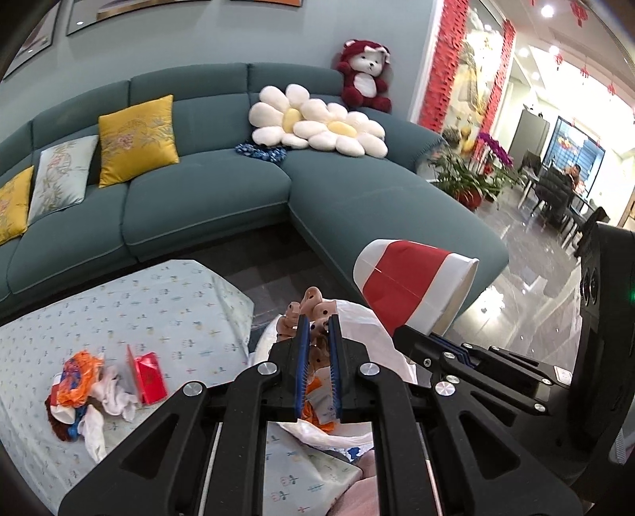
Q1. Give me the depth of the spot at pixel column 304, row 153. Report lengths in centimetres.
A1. Close to 113.6 centimetres.

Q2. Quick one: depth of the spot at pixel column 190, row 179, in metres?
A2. 0.835 metres.

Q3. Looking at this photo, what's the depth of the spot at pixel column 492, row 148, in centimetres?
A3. I'd say 153.8 centimetres.

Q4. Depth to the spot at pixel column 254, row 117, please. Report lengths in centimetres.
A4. I'd estimate 115.2 centimetres.

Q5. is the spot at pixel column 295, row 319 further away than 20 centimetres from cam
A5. nope

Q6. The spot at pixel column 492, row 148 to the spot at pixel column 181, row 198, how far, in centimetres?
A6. About 223.5 centimetres.

